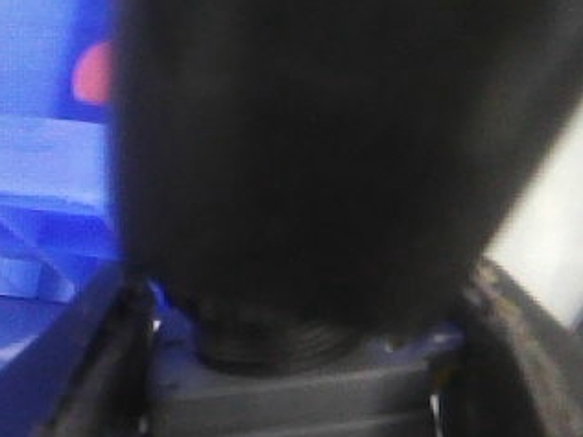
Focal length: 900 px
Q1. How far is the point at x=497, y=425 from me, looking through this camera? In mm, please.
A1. 93 millimeters

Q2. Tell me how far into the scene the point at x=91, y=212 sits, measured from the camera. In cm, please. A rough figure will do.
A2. 17 centimeters

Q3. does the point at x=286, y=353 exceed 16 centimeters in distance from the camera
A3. no

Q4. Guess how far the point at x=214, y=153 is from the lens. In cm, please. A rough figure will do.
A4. 7 centimeters

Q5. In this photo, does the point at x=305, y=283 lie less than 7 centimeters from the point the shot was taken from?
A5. no

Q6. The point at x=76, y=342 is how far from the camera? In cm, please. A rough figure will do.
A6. 9 centimeters

